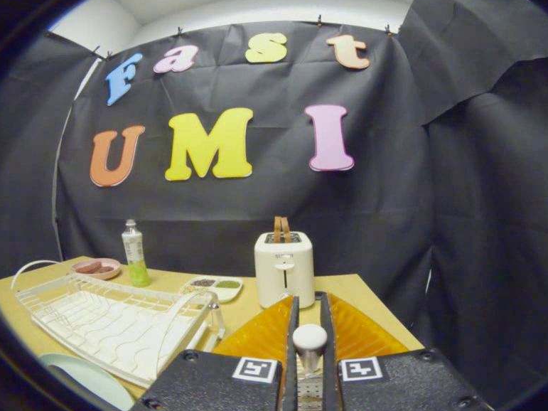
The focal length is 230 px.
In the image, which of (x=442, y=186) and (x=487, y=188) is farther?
(x=442, y=186)

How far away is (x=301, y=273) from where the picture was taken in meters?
0.44

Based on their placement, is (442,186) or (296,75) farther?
(296,75)

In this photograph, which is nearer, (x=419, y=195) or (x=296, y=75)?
(x=419, y=195)

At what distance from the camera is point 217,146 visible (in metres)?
0.84

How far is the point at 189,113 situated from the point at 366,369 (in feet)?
3.35

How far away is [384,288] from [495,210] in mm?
542

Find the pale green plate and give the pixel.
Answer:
(91, 377)

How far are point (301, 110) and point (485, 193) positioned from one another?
0.74 metres

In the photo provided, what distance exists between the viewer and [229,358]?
6.7cm

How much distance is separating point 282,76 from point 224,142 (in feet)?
1.39

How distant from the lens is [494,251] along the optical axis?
39.0 cm

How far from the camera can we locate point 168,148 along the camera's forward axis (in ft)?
2.76

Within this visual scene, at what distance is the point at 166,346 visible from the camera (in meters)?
0.27

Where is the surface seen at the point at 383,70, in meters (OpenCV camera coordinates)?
(0.467, -0.720, 0.783)

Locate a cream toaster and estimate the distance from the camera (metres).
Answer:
(284, 269), 0.424 metres

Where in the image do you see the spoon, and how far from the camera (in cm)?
(310,339), 8.4 cm

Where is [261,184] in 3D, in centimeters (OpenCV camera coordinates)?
(-4.6, -8.5, 81.0)

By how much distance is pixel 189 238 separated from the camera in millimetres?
807

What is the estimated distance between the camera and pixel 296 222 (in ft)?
2.61

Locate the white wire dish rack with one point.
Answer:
[116, 319]
